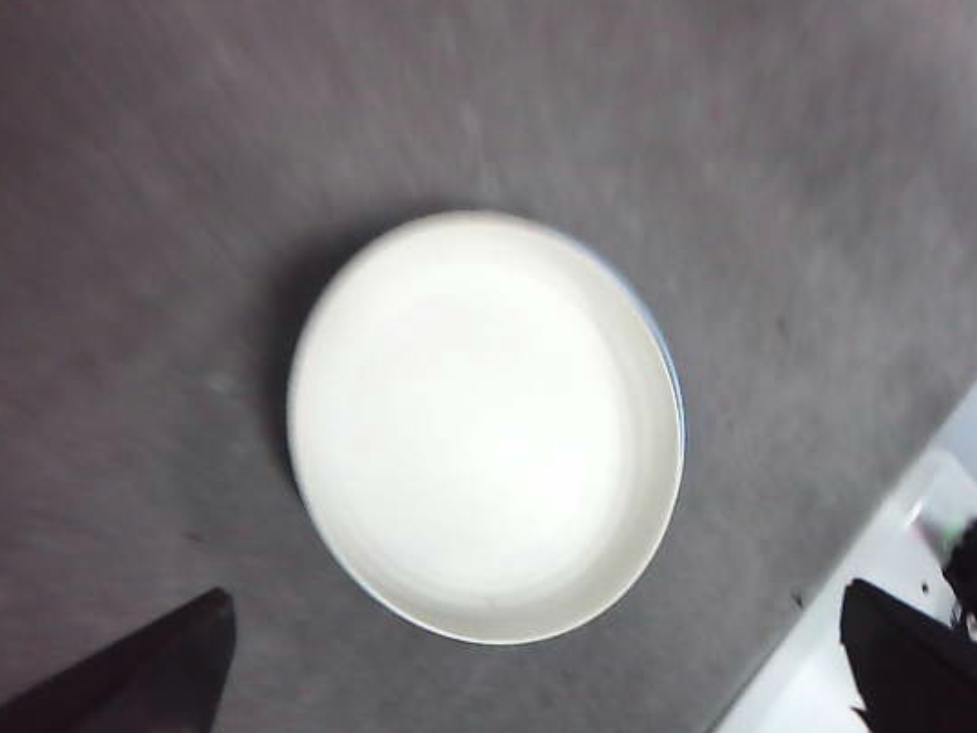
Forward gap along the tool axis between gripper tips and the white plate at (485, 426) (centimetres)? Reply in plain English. The fingertips would come level with the white plate after a forward move of 27.9 cm.
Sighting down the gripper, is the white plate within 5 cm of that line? no
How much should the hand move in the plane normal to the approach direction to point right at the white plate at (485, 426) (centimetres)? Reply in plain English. The sideways and vertical offset from the gripper's axis to the white plate at (485, 426) is 3.0 cm left and 8.1 cm down.
